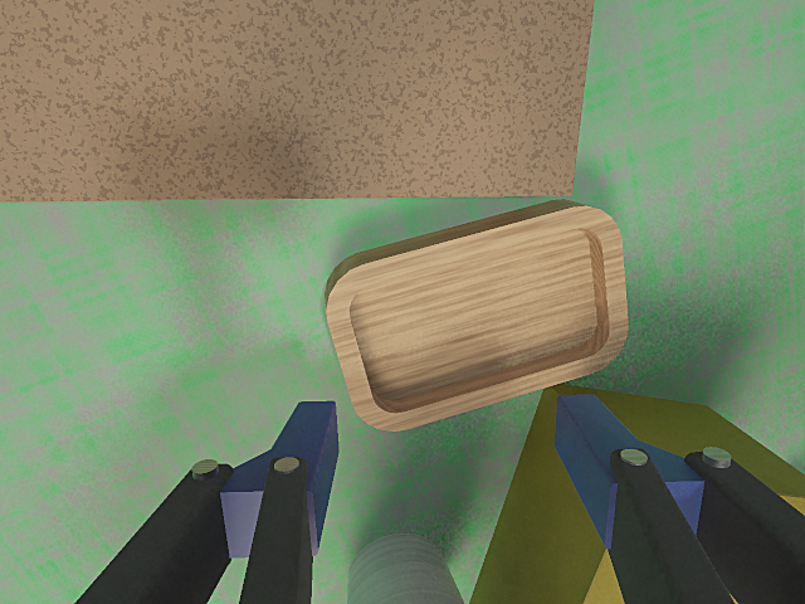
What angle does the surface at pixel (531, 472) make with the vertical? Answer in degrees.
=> 0 degrees
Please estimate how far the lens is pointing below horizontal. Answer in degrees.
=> 69 degrees
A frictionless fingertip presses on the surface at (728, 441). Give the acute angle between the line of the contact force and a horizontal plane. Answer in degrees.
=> 0 degrees
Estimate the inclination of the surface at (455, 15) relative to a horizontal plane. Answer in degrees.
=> 0 degrees
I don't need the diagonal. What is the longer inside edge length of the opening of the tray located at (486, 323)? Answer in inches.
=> 4 in
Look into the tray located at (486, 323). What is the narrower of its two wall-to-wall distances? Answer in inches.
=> 2 in
